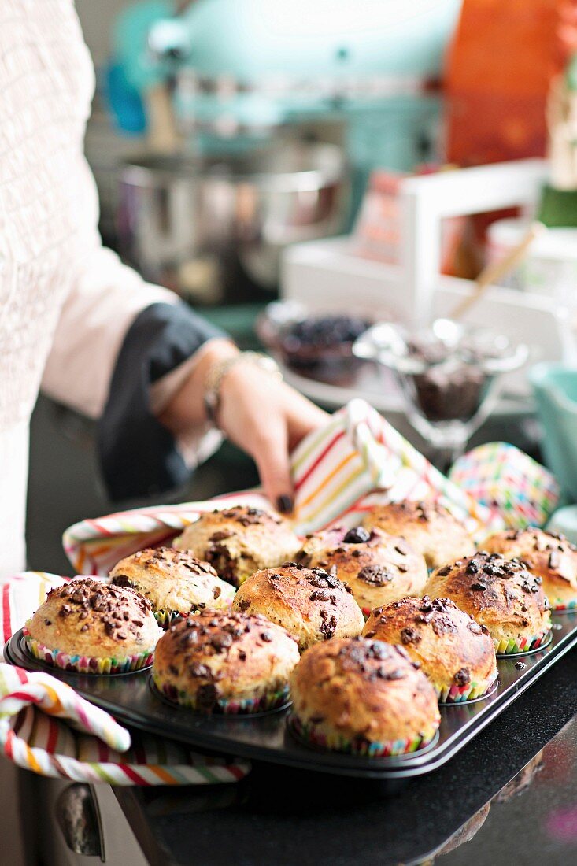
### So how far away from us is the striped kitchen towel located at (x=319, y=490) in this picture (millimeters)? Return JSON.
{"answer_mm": 1019}

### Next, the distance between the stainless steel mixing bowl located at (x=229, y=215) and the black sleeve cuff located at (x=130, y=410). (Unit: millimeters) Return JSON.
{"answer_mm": 555}

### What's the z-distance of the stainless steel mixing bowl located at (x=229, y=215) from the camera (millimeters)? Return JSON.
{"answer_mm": 1695}

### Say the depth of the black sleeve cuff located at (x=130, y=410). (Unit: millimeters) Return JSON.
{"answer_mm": 1195}

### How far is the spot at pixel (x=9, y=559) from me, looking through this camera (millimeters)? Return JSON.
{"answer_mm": 1025}

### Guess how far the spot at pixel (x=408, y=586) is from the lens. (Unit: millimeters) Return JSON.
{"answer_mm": 885}

